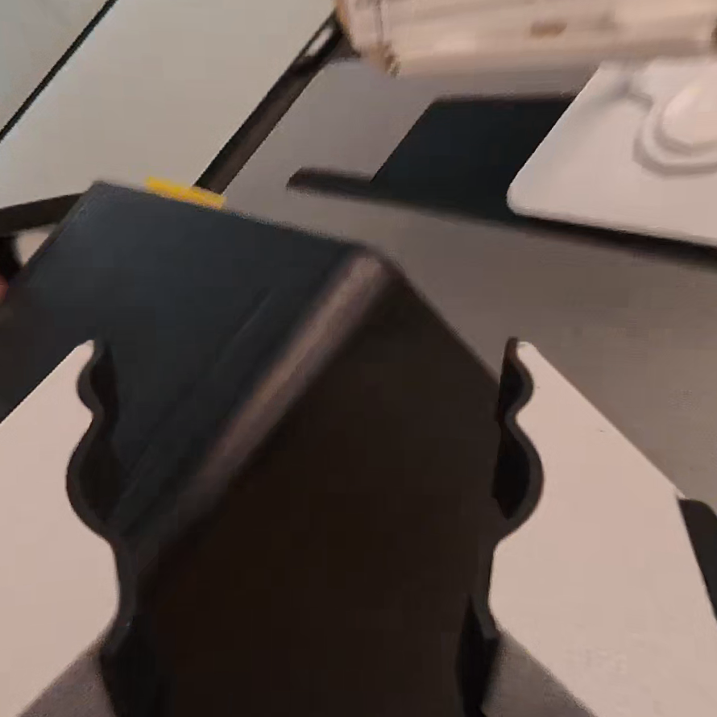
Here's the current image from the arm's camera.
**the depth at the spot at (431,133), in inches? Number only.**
23.2

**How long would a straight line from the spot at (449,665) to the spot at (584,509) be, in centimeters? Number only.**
13.2

